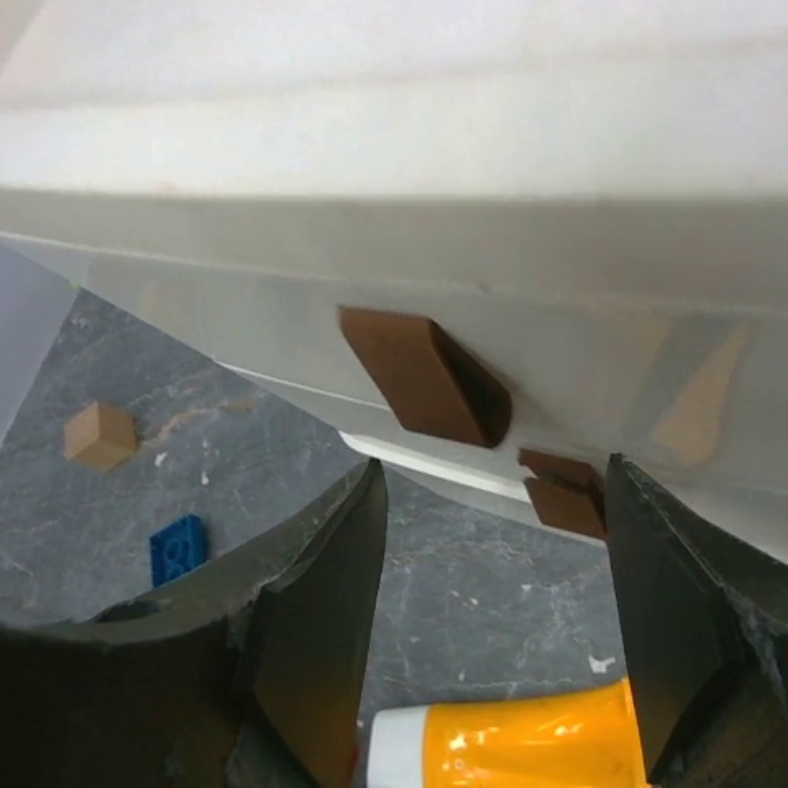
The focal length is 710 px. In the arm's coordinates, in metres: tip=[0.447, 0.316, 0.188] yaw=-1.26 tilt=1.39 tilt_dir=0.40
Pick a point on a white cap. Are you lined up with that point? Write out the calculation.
White cap: pixel (396, 729)
Going straight down, the gripper lands at: (494, 476)
Offset right in the image ≈ -0.116 m
Offset up in the image ≈ -0.041 m
Image right, in the arm's axes = (cos(yaw), sin(yaw)) = (cos(-1.26), sin(-1.26)) = (0.306, -0.952)
Image up, in the arm's axes = (-sin(yaw), cos(yaw)) = (0.952, 0.306)
Move = offset right × image right + offset up × image up = -0.116 × (0.306, -0.952) + (-0.041) × (0.952, 0.306) = (-0.075, 0.098) m
Goal = tip + move = (0.447, 0.316) + (-0.075, 0.098) = (0.372, 0.414) m
Length of the move = √((-0.075)² + 0.098²) = 0.123 m
Lined up (within 0.02 m)? 0.123 ≥ 0.02, so no
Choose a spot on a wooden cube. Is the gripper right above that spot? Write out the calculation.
Wooden cube: pixel (102, 442)
Going straight down, the gripper lands at: (494, 476)
Offset right in the image ≈ -0.341 m
Offset up in the image ≈ 0.125 m
Image right, in the arm's axes = (cos(yaw), sin(yaw)) = (cos(-1.26), sin(-1.26)) = (0.306, -0.952)
Image up, in the arm's axes = (-sin(yaw), cos(yaw)) = (0.952, 0.306)
Move = offset right × image right + offset up × image up = -0.341 × (0.306, -0.952) + 0.125 × (0.952, 0.306) = (0.015, 0.363) m
Goal = tip + move = (0.447, 0.316) + (0.015, 0.363) = (0.462, 0.679) m
Length of the move = √(0.015² + 0.363²) = 0.363 m
Lined up (within 0.02 m)? 0.363 ≥ 0.02, so no
